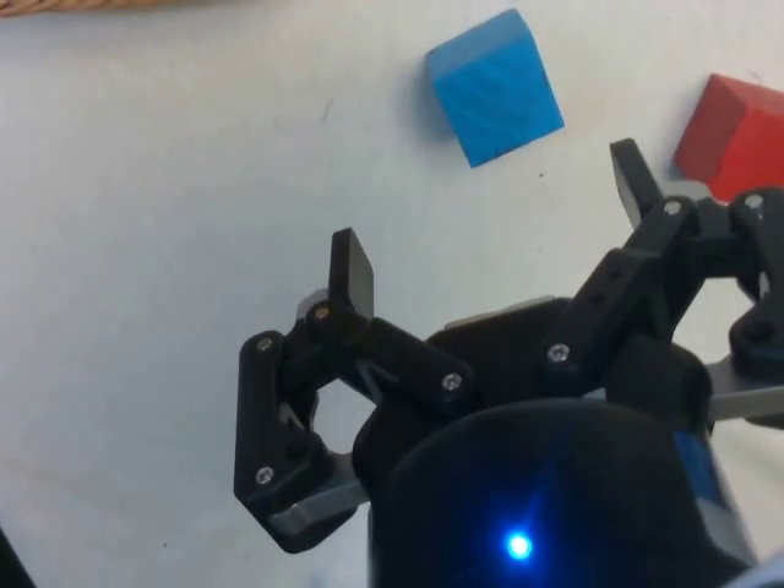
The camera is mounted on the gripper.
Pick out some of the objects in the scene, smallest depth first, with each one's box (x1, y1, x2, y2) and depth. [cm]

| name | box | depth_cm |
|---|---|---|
| blue cube | [428, 10, 564, 168] | 34.3 |
| red block | [674, 75, 784, 202] | 36.6 |

